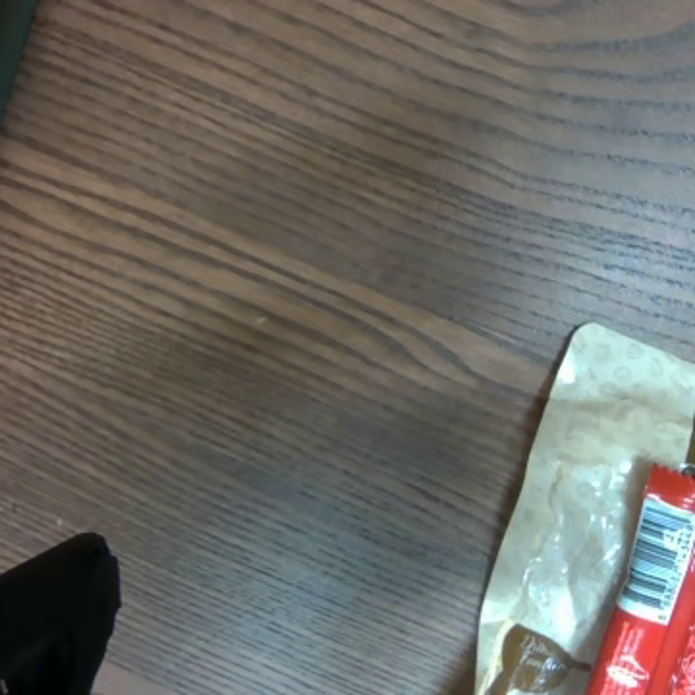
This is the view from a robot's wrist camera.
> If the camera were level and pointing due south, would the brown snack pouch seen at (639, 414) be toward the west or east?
west
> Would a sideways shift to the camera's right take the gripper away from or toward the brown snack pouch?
toward
